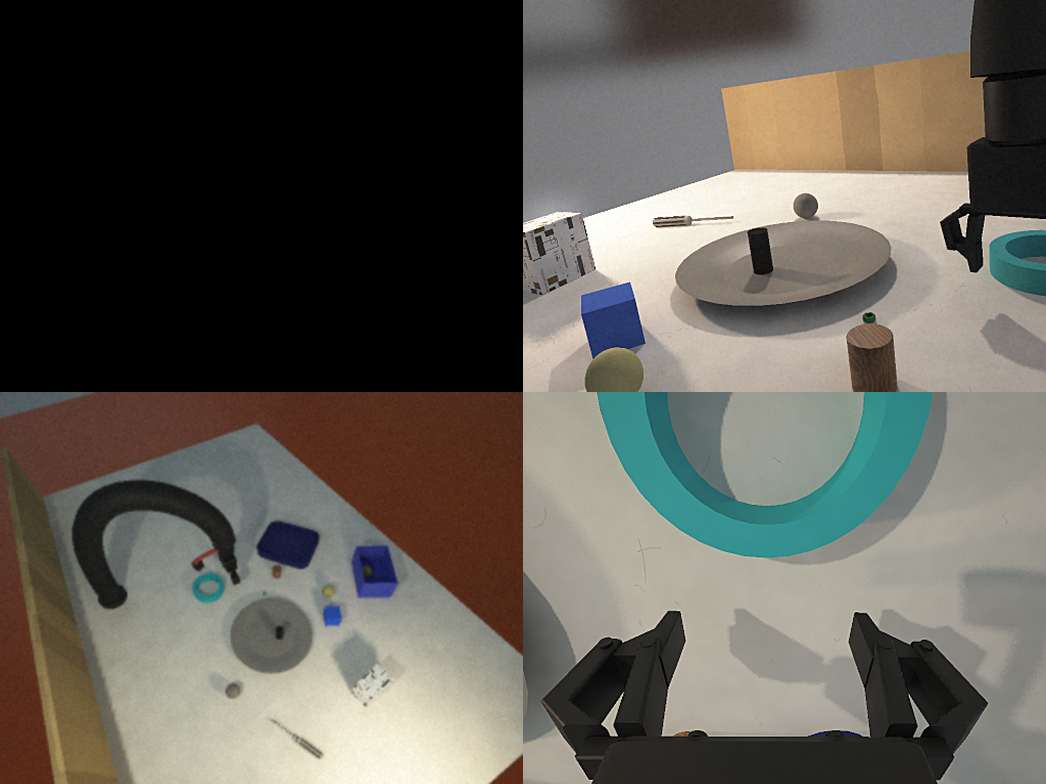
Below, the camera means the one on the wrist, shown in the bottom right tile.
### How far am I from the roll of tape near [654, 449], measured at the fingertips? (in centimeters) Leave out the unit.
8.2

